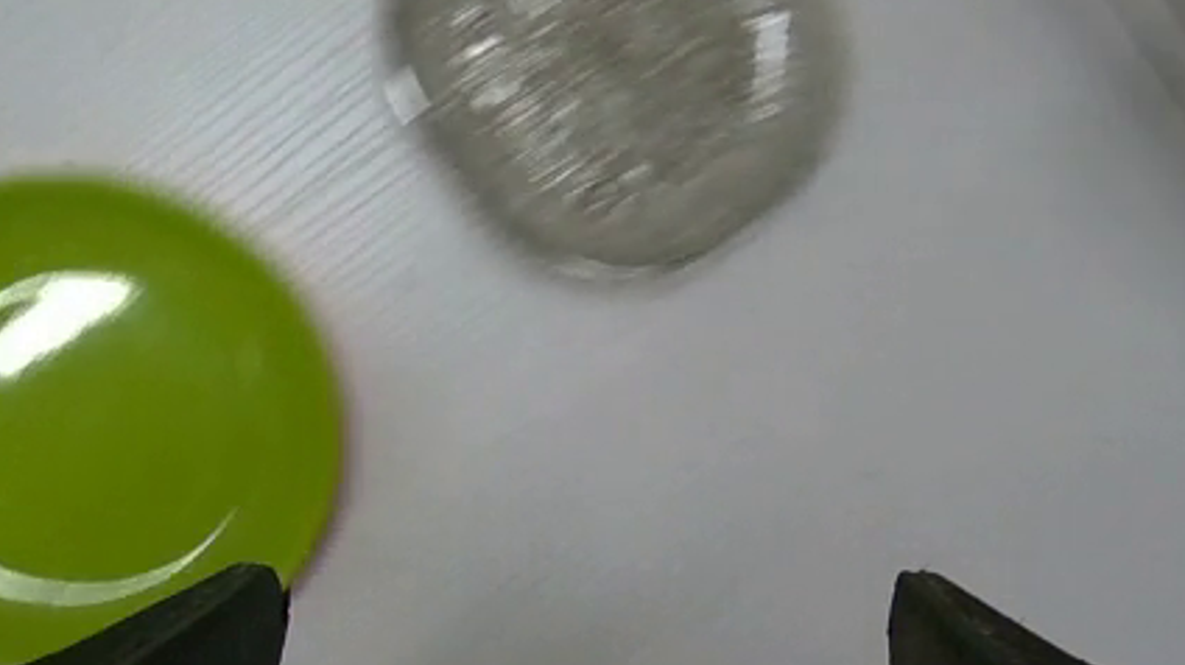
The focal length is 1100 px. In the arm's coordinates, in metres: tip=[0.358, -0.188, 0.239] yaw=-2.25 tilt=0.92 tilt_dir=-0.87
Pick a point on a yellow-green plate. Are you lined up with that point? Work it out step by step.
Yellow-green plate: at (65, 403)
Where the gripper would land, going straight down: (452, 528)
Error right in the image ≈ -0.119 m
Error up in the image ≈ 0.040 m
Image right, in the arm's axes = (cos(yaw), sin(yaw)) = (cos(-2.25), sin(-2.25)) = (-0.628, -0.778)
Image up, in the arm's axes = (-sin(yaw), cos(yaw)) = (0.778, -0.628)
Move = error right * image right + error up * image up = -0.119 * (-0.628, -0.778) + 0.040 * (0.778, -0.628) = (0.106, 0.067) m
New position = tip + move = (0.358, -0.188) + (0.106, 0.067) = (0.464, -0.121) m
Length of the move = sqrt(0.106^2 + 0.067^2) = 0.125 m
Lined up (within 0.02 m)? 0.125 >= 0.02, so no
